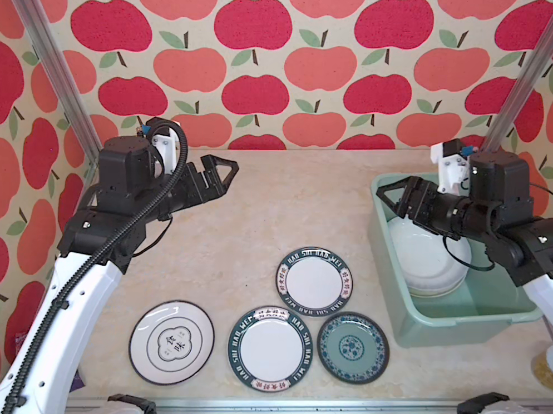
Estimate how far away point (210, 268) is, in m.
0.987
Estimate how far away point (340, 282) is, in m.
0.956
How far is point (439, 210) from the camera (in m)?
0.602
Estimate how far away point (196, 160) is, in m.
1.226
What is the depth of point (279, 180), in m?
1.182
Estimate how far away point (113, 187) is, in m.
0.513
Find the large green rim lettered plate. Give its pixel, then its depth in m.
(270, 348), 0.860 m
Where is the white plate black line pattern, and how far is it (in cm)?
(171, 343), 86.8 cm
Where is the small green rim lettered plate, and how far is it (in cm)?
(312, 280), 95.8 cm
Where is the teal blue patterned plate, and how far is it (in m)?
(353, 347), 0.867 m
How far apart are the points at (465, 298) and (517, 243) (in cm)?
52.2
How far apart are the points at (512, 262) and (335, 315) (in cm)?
48.6
